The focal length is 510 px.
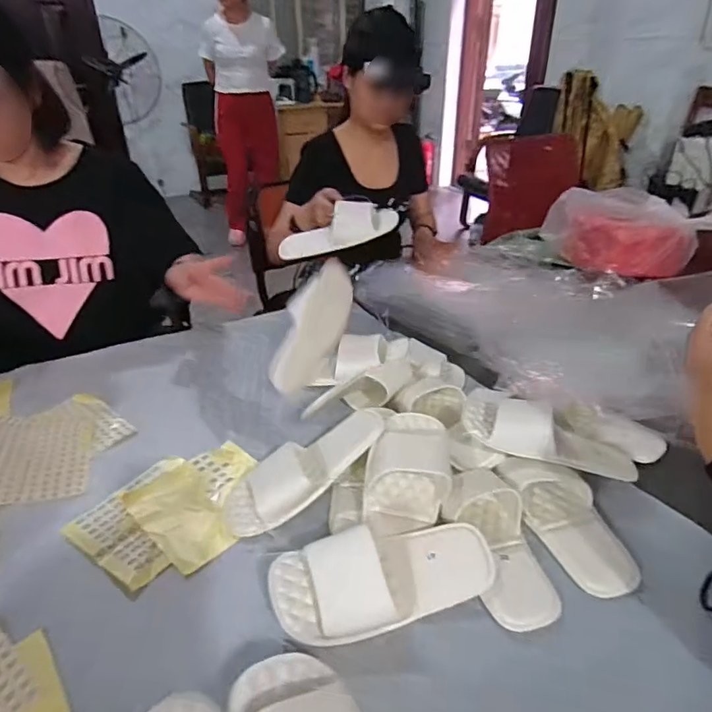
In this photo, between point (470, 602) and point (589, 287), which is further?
point (589, 287)

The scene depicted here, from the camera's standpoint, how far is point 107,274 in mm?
1025

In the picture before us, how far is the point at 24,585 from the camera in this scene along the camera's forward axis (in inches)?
22.15

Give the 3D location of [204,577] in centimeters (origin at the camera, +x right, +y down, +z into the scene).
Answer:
(-17.2, 25.1, 57.7)

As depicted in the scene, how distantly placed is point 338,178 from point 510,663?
1188 millimetres

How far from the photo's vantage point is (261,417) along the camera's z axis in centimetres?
83.3

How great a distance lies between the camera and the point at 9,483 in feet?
2.252

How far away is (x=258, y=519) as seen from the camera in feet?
1.987

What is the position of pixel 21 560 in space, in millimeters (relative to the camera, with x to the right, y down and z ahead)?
(-389, 238, 590)

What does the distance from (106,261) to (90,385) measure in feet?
0.819

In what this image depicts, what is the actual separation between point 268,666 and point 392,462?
0.908 ft

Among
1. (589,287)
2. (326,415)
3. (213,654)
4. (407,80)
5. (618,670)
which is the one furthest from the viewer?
(407,80)

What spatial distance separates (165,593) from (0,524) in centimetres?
25.3

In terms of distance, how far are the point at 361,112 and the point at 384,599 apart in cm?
115.5

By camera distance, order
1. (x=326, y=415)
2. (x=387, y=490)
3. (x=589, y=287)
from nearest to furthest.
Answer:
(x=387, y=490) < (x=326, y=415) < (x=589, y=287)

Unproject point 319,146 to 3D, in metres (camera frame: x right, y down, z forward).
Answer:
(-0.096, -0.552, 1.334)

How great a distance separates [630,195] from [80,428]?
4.433 feet

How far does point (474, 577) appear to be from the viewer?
53.8cm

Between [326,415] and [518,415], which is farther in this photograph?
[326,415]

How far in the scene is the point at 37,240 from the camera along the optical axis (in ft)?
3.168

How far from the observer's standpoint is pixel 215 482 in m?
0.690

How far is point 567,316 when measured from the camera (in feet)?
3.694
